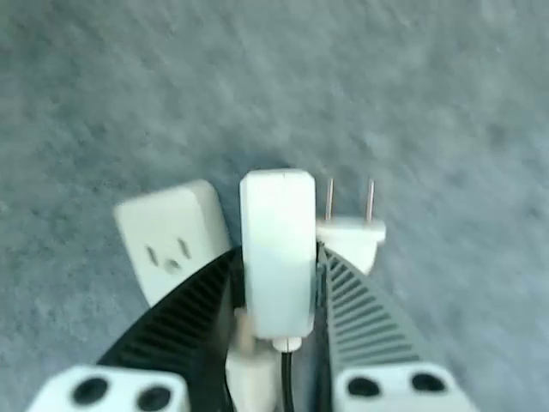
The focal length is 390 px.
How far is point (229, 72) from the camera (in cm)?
13.9
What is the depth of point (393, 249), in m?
0.136
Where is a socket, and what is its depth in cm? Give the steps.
Position in the image: (172, 244)
Edges: (130, 256), (223, 221)
Size in the image = sqrt((223 - 130)^2 + (256 - 221)^2) = 99 px
Real size: about 3.6 cm
Distance from the camera = focal length * real size / size in the image = 390 * 3.6 / 99 = 14.2 cm
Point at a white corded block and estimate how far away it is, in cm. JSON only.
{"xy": [276, 215], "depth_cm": 11.8}
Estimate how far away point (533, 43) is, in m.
0.117
